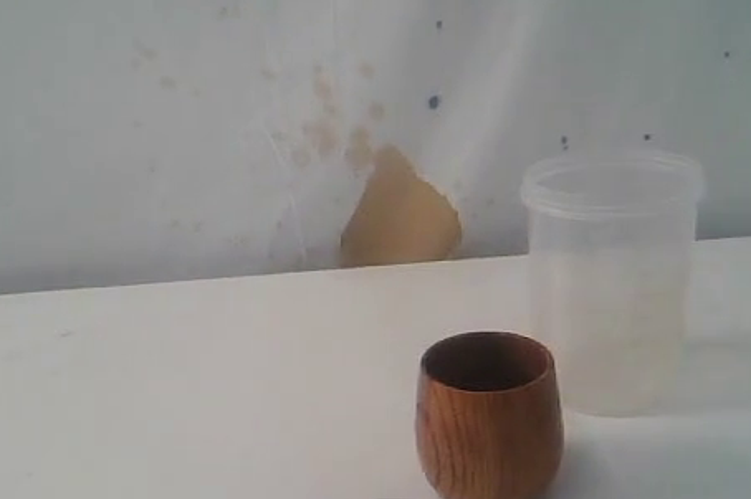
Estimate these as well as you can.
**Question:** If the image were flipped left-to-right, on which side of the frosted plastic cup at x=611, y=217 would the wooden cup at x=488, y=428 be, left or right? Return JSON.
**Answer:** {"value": "right"}

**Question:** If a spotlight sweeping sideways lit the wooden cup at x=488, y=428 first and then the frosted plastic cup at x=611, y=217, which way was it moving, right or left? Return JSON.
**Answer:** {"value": "right"}

